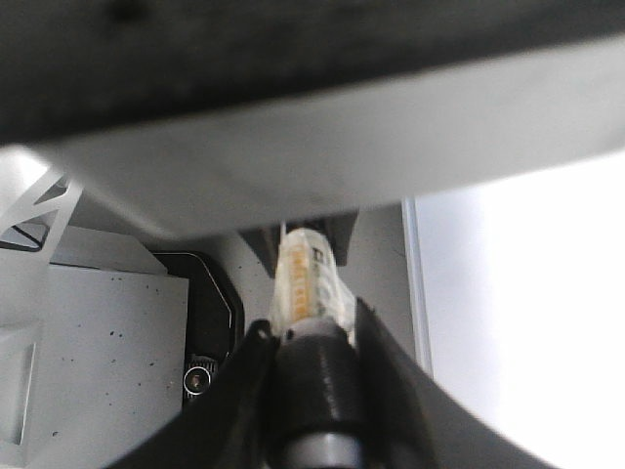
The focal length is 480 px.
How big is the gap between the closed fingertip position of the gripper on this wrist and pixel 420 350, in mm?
353

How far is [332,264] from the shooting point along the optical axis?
13.3cm

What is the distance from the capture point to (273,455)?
0.277 ft

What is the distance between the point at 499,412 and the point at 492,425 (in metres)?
0.012

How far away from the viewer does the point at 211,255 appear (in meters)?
1.171

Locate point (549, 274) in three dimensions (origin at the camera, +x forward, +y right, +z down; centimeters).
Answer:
(35.0, 17.3, 3.7)

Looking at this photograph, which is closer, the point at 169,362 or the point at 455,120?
the point at 455,120

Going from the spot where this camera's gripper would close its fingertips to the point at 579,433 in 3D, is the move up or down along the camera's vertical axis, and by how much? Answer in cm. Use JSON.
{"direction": "down", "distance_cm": 10.4}

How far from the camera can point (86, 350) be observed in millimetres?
620

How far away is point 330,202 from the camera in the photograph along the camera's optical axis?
7.2 cm

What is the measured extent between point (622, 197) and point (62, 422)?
2.013 feet

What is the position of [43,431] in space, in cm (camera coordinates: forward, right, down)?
(54.4, -29.9, 23.3)

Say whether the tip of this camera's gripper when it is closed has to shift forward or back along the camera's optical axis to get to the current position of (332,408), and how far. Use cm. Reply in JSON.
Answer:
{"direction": "back", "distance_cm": 3.0}

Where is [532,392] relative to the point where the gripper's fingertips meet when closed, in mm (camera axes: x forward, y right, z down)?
(231, 157, 89)

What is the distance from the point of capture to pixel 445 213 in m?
0.444

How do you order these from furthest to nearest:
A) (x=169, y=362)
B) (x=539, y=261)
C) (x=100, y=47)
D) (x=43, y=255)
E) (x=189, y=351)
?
(x=189, y=351) > (x=169, y=362) > (x=43, y=255) > (x=539, y=261) > (x=100, y=47)

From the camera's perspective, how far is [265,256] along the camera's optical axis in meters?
0.156

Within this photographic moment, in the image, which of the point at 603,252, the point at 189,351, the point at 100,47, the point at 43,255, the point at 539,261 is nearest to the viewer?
the point at 100,47

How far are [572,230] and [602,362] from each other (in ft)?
0.293

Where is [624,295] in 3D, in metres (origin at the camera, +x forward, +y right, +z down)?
(0.305, 0.198, 0.045)

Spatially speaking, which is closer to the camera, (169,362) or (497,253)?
(497,253)

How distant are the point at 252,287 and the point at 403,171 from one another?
1.108 m

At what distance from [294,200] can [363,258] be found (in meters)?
1.127

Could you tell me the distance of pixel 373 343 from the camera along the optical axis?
9.6 cm

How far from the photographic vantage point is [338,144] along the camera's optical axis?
60 mm

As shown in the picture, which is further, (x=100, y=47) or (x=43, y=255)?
(x=43, y=255)
